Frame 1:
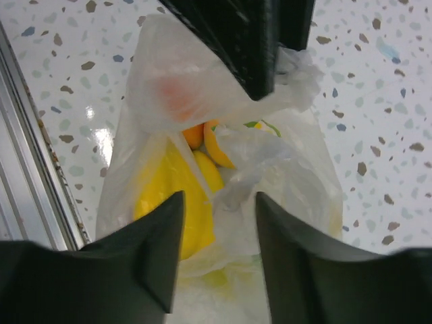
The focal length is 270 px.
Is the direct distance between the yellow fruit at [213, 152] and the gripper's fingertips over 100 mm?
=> Yes.
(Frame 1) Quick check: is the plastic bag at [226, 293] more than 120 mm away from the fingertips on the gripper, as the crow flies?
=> Yes.
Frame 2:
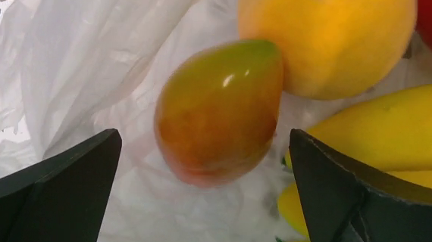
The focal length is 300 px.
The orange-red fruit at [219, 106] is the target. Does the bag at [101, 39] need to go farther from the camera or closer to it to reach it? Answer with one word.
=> closer
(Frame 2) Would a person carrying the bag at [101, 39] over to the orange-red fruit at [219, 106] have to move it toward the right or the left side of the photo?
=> right
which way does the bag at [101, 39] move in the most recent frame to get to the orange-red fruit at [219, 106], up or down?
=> down
